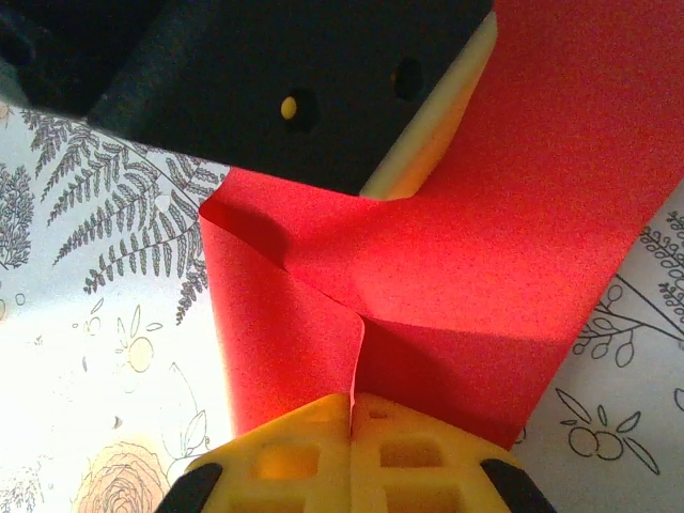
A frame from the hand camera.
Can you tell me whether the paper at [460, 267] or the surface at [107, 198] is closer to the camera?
the paper at [460, 267]
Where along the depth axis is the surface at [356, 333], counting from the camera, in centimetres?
approx. 9.9 cm
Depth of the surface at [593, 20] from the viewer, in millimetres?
approx. 91 mm
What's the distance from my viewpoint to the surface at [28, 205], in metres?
approx. 0.168 m
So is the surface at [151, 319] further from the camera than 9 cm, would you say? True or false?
true
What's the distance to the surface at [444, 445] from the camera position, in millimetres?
approx. 68 mm
